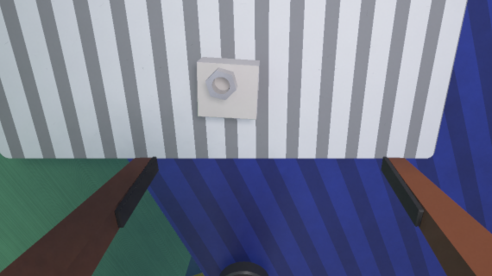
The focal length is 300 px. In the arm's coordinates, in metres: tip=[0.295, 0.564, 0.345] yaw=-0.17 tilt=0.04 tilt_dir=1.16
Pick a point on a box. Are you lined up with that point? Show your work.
Box: pixel (242, 94)
Spot straight below the gripper: (268, 48)
Error right in the image ≈ -0.033 m
Error up in the image ≈ -0.051 m
Image right, in the arm's axes = (cos(yaw), sin(yaw)) = (cos(-0.17), sin(-0.17)) = (0.986, -0.169)
Image up, in the arm's axes = (-sin(yaw), cos(yaw)) = (0.169, 0.986)
Move = error right × image right + error up × image up = -0.033 × (0.986, -0.169) + (-0.051) × (0.169, 0.986) = (-0.041, -0.045) m
Target = tip + move = (0.295, 0.564) + (-0.041, -0.045) = (0.254, 0.519) m
Length of the move = √((-0.041)² + (-0.045)²) = 0.061 m
Lined up (within 0.02 m)? 0.061 ≥ 0.02, so no
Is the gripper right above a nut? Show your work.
Nut: pixel (216, 90)
Spot straight below the gripper: (268, 48)
Error right in the image ≈ -0.064 m
Error up in the image ≈ -0.043 m
Image right, in the arm's axes = (cos(yaw), sin(yaw)) = (cos(-0.17), sin(-0.17)) = (0.986, -0.169)
Image up, in the arm's axes = (-sin(yaw), cos(yaw)) = (0.169, 0.986)
Move = error right × image right + error up × image up = -0.064 × (0.986, -0.169) + (-0.043) × (0.169, 0.986) = (-0.070, -0.032) m
Target = tip + move = (0.295, 0.564) + (-0.070, -0.032) = (0.225, 0.532) m
Length of the move = √((-0.070)² + (-0.032)²) = 0.077 m
Lined up (within 0.02 m)? 0.077 ≥ 0.02, so no
